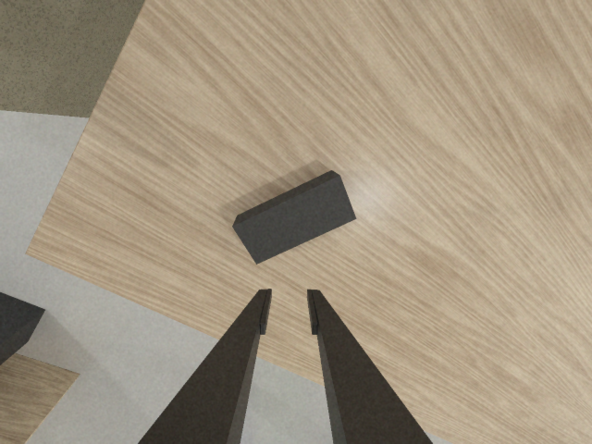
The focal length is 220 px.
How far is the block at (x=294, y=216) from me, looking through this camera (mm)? I'd say 234mm.
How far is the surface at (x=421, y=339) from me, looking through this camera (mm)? I'd say 379mm.
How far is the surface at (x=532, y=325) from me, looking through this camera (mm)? I'd say 394mm.
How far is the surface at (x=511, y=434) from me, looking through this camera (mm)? I'd say 544mm.
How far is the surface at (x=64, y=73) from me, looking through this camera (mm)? I'd say 490mm.
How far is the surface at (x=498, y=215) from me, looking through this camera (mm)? I'd say 300mm.
